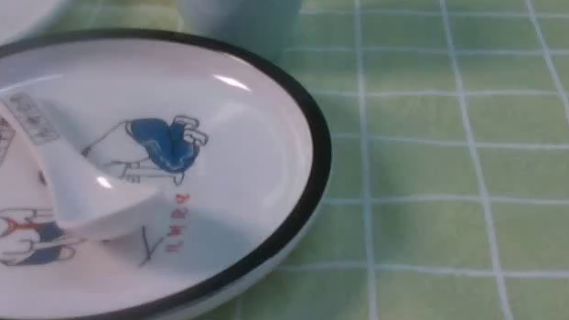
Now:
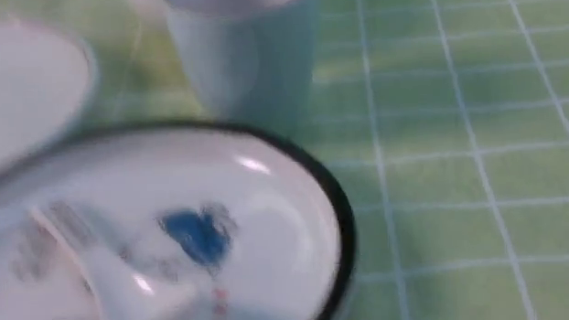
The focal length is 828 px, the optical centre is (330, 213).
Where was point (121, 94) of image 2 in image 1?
[99, 3]
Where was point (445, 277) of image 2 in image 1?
[412, 207]
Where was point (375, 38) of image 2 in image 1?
out of view
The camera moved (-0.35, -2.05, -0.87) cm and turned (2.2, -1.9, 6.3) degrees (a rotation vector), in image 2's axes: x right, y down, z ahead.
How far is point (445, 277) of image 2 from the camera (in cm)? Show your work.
Same point in image 1: (412, 207)
Lens distortion: small
Without the rotation = (412, 207) rotated by (-2.2, 1.9, -6.3) degrees = (440, 228)
Shift in y = 228 − 277 = -49 px
Pixels from centre = 228 − 213 = 15 px
Depth = (focal length × move down − pixels from centre × move ahead) / shift = (828 × (-2.05) − 15 × (-0.87)) / (-49) = (-1697.4 − (-13.05)) / (-49) = -1684.35 / (-49) = 34.4 cm
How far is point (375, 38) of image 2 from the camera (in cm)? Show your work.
Same point in image 1: out of view, so can't triangulate
Depth by eye ≈ 52.1 cm
